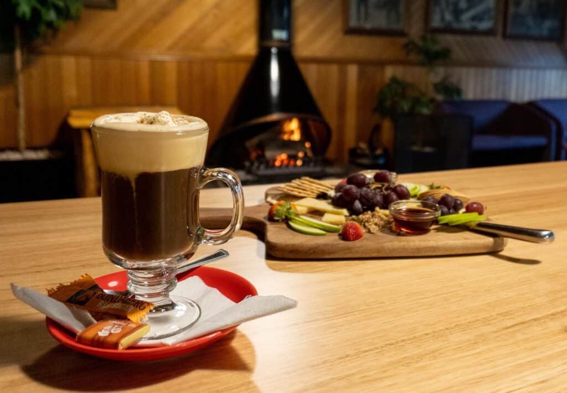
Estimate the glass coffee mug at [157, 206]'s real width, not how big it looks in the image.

99 mm

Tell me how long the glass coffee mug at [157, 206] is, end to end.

159 mm

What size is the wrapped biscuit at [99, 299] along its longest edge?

69 mm

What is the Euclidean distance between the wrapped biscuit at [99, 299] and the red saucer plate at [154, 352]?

69 mm

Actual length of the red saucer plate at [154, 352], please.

130 mm

